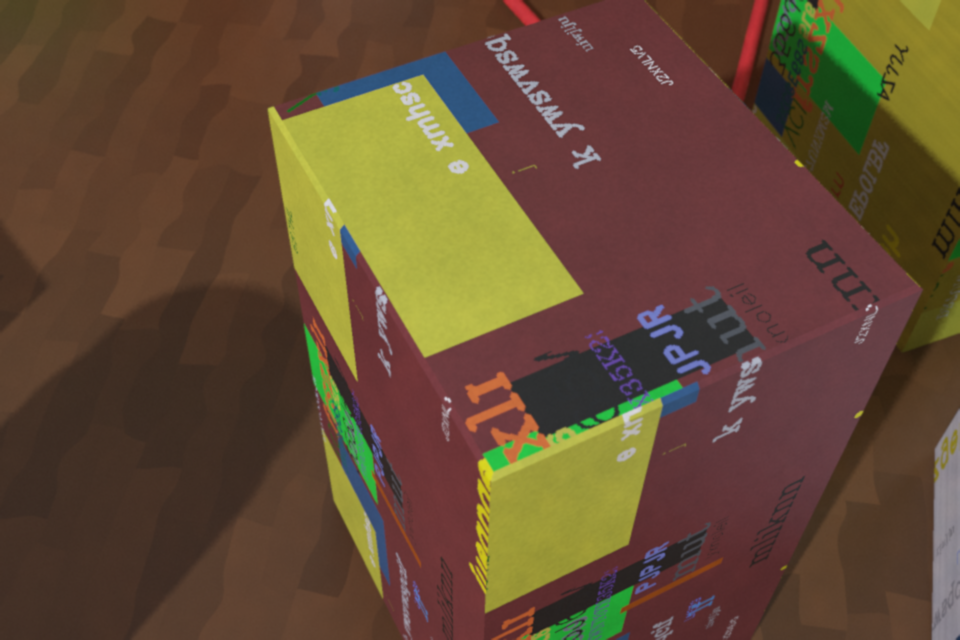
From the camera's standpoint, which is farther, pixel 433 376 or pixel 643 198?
pixel 643 198

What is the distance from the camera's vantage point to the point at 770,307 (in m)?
0.165

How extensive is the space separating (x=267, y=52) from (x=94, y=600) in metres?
0.199

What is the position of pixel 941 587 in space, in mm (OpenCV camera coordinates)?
(107, 62, 272)

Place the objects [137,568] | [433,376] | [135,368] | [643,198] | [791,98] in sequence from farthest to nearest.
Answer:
[791,98] → [135,368] → [137,568] → [643,198] → [433,376]

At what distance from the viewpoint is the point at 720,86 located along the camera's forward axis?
0.194 m

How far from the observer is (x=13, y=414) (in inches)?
12.05

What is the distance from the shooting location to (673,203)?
17.7 cm

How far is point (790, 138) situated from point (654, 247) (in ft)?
0.621

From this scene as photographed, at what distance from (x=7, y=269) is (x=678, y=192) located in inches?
9.01

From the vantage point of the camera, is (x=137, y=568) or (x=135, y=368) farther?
(x=135, y=368)

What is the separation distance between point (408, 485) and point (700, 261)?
63mm

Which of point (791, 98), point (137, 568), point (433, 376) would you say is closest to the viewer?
point (433, 376)

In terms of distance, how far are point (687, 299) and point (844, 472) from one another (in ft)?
0.504

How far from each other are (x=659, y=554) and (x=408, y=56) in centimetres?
24.4

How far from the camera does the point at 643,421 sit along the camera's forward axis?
0.512 ft

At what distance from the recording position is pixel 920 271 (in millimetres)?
303

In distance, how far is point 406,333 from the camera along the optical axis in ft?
0.530

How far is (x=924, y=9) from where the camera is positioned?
27.3 cm

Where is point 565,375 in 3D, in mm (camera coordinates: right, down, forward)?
(11, 7, 157)

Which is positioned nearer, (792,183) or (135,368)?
(792,183)

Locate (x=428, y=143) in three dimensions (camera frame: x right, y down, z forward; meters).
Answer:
(-0.008, -0.028, 0.184)

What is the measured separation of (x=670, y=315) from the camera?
16.4cm
